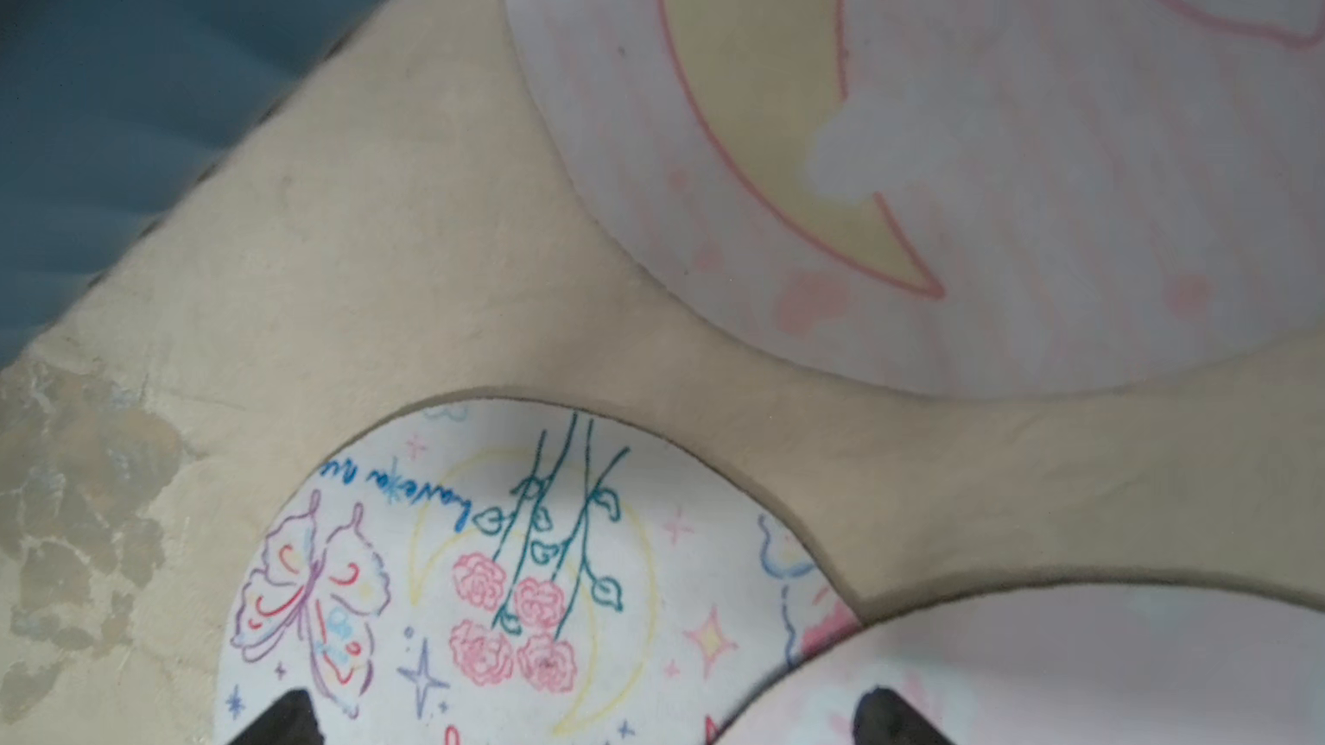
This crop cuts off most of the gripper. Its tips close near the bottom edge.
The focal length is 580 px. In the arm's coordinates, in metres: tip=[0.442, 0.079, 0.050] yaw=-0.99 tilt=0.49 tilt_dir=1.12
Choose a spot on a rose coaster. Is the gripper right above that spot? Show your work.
Rose coaster: pixel (525, 597)
Spot straight below the gripper: (629, 646)
Gap right in the image: about -0.024 m
Gap up in the image: about 0.007 m
Image right, in the arm's axes = (cos(yaw), sin(yaw)) = (cos(-0.99), sin(-0.99)) = (0.549, -0.836)
Image up, in the arm's axes = (-sin(yaw), cos(yaw)) = (0.836, 0.549)
Move = gap right * image right + gap up * image up = -0.024 * (0.549, -0.836) + 0.007 * (0.836, 0.549) = (-0.007, 0.024) m
New position = tip + move = (0.442, 0.079) + (-0.007, 0.024) = (0.435, 0.103) m
Length of the move = sqrt((-0.007)^2 + 0.024^2) = 0.025 m
Lined up (within 0.02 m)? 0.025 >= 0.02, so no
